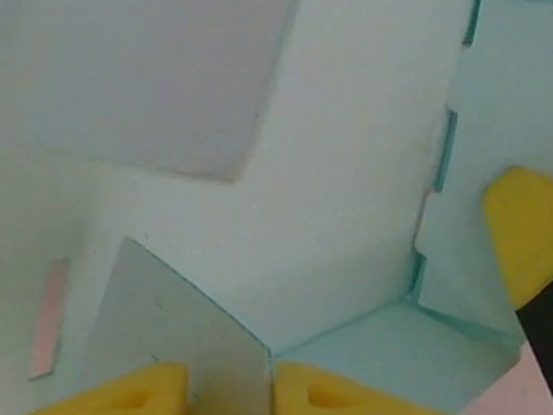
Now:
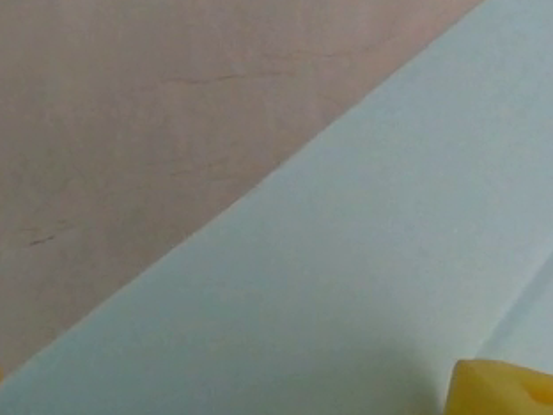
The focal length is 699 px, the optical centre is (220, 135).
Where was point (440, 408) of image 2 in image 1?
moved
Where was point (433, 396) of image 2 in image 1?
moved
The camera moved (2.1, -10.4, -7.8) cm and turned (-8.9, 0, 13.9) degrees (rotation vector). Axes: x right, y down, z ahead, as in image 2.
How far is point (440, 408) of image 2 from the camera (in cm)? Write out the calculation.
Same point in image 1: it moved, so can't triangulate
Depth by eye: about 9.6 cm
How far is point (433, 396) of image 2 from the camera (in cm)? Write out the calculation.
Same point in image 1: it moved, so can't triangulate
Depth by eye: about 9.6 cm
